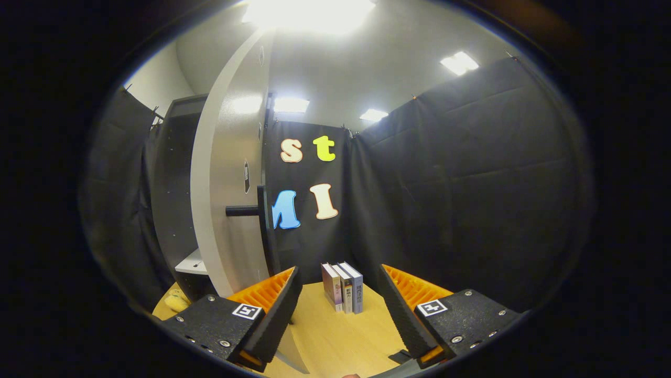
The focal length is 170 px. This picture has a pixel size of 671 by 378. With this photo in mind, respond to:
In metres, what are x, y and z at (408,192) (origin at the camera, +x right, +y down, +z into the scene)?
(0.429, -0.005, 0.942)

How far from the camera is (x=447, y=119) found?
65.2cm

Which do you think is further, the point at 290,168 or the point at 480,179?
the point at 290,168

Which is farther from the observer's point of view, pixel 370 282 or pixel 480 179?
pixel 370 282

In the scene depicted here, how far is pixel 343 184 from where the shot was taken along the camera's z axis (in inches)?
53.36

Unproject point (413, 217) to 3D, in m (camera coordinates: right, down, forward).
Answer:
(0.450, 0.157, 0.895)

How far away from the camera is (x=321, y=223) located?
1.190 metres

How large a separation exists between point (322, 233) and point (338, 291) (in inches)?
25.17

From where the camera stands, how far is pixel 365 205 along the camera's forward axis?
1226 millimetres

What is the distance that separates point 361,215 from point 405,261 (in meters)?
0.488

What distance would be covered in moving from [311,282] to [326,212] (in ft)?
1.963

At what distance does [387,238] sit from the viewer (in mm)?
1055

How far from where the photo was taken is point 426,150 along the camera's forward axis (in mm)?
808

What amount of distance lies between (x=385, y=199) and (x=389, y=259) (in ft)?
1.532

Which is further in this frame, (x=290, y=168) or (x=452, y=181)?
(x=290, y=168)

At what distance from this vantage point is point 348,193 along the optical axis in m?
1.328

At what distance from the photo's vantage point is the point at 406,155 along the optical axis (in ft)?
3.109

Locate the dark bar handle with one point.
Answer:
(246, 210)
